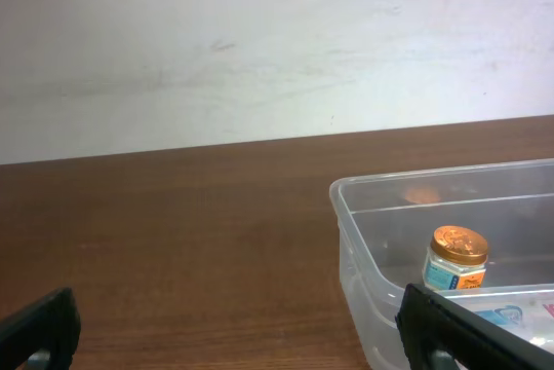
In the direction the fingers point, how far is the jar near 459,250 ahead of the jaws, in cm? 14.2 cm or so.
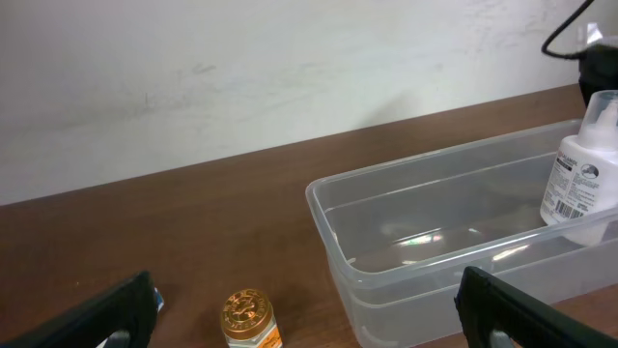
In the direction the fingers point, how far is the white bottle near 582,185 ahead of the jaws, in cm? 16.7 cm or so.
